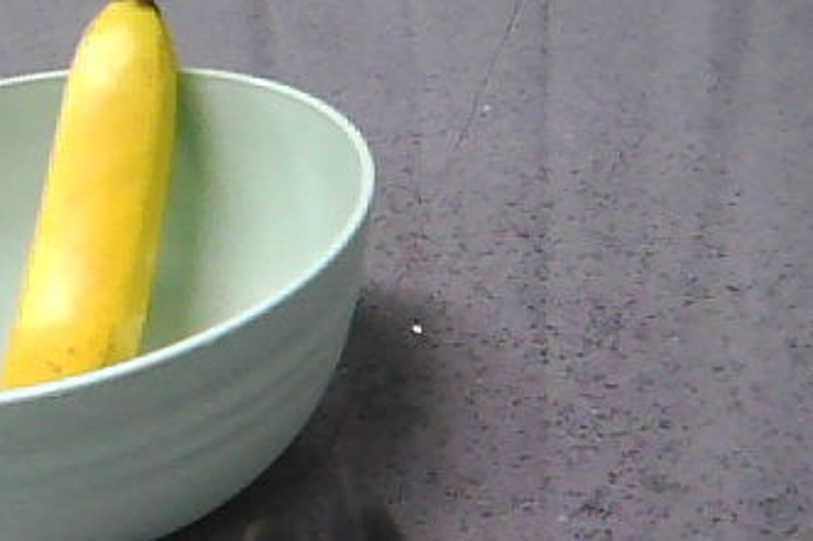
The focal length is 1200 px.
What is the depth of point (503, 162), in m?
0.552
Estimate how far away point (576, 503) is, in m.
0.357
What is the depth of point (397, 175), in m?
0.551
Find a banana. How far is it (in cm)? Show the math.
Location: (82, 309)
Edge pixels: (45, 185), (162, 212)
Size in pixels = sqrt((162 - 45)**2 + (212 - 185)**2) = 120 px
True size ~ 3.8 cm
Distance from the camera = focal length * true size / size in pixels = 1200 * 3.8 / 120 = 38.0 cm
